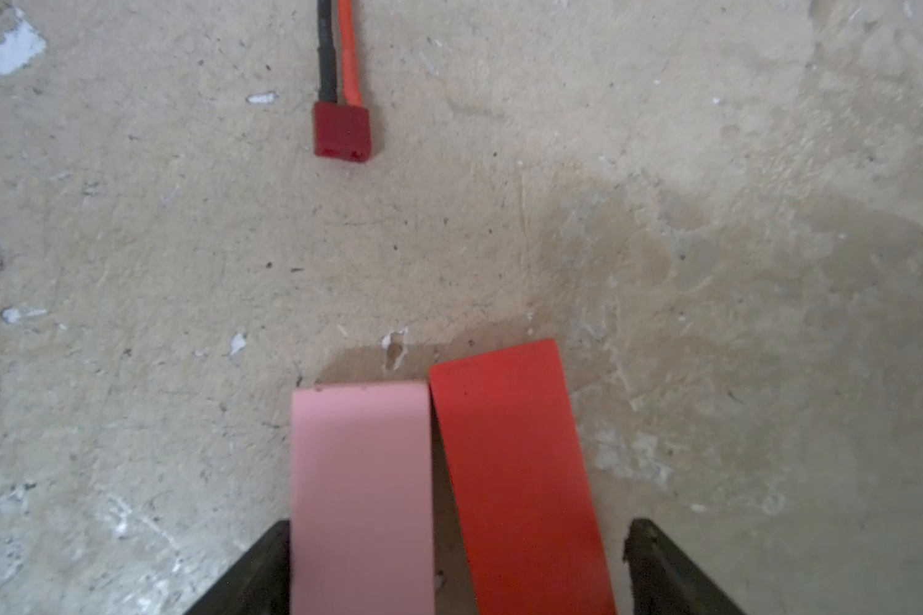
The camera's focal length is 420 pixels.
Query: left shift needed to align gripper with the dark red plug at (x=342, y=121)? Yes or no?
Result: Yes.
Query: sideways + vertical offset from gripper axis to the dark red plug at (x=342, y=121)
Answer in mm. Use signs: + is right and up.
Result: (-28, 80)
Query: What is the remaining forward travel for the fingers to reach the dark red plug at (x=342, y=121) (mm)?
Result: 49
